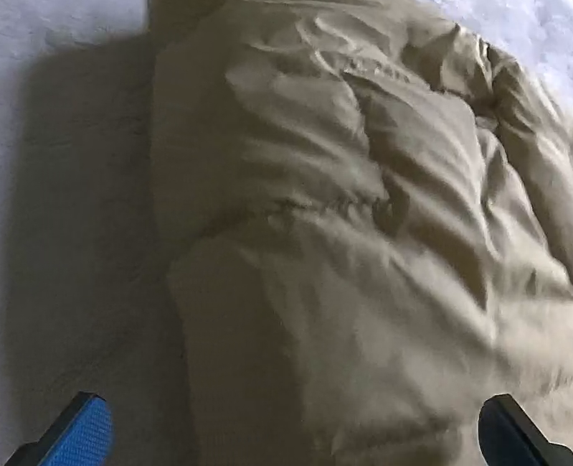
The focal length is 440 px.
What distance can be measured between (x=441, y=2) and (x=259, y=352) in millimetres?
371

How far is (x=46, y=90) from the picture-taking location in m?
0.201

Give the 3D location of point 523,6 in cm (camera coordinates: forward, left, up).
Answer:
(39.6, -26.5, 26.3)

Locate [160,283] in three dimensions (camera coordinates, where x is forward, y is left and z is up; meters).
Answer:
(0.194, 0.058, -0.023)

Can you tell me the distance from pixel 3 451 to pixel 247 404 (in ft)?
0.411

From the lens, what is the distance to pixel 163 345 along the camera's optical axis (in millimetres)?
184

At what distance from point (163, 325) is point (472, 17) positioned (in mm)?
379

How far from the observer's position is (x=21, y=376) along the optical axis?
16.0 cm

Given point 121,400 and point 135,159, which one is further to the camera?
point 135,159

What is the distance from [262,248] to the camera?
4.83 inches

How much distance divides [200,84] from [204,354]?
97 millimetres

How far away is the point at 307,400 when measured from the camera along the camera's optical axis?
0.105 m

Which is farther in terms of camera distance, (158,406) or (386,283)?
(158,406)

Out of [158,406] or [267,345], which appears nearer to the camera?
[267,345]

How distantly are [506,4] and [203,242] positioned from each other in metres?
0.442

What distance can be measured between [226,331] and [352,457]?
0.052 m

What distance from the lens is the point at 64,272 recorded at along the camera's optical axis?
18.1 cm

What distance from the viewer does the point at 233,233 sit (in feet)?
0.426

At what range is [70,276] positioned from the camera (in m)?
0.181

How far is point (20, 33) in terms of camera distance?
20.4 centimetres

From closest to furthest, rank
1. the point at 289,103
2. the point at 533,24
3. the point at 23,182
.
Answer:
the point at 289,103 → the point at 23,182 → the point at 533,24

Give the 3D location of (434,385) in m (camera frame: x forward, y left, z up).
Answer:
(0.105, -0.039, -0.040)

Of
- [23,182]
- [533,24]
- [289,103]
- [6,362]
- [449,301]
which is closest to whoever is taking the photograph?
[449,301]
